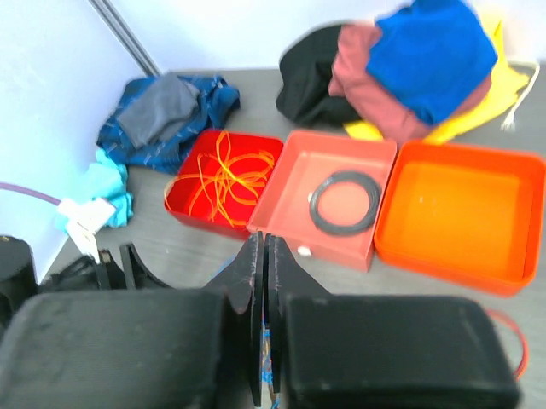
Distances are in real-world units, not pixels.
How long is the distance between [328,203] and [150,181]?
1.294ft

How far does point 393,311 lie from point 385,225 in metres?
0.502

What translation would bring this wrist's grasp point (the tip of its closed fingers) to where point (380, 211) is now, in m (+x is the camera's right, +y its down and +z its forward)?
(0.152, -0.007, 0.323)

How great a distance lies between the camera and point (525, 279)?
378mm

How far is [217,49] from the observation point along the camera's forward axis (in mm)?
795

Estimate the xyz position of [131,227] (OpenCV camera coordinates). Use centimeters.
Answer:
(-28.8, 4.6, 67.2)

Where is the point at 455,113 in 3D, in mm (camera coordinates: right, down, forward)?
(277, -138, 504)

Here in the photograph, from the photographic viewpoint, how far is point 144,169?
74.4 cm

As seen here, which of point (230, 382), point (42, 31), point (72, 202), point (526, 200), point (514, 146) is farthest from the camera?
point (42, 31)

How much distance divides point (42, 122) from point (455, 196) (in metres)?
0.808

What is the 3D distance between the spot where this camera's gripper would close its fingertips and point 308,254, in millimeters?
347

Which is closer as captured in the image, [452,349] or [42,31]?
[452,349]

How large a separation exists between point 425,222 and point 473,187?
0.300ft

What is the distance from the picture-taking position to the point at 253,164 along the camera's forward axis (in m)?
0.651

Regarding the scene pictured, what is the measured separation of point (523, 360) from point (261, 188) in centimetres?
44.1

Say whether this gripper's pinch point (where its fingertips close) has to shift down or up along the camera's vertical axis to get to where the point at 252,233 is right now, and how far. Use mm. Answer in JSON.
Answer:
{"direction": "down", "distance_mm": 27}

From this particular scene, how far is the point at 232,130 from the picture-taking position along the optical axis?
2.364 ft

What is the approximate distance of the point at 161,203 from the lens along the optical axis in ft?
2.228

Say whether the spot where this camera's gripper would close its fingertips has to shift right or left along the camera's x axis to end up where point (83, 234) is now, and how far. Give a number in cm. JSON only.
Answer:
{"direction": "left", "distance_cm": 20.6}

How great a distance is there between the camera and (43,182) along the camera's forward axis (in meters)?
0.725

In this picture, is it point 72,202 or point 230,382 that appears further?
point 72,202

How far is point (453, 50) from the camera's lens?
47.0 cm

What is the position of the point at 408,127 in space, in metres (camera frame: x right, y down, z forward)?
(0.206, -0.118, 0.512)

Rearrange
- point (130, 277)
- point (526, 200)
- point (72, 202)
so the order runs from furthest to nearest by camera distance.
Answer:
point (526, 200), point (72, 202), point (130, 277)

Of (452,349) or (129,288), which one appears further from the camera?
(129,288)

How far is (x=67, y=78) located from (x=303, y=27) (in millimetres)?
527

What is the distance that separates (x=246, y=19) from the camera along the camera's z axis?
2.271ft
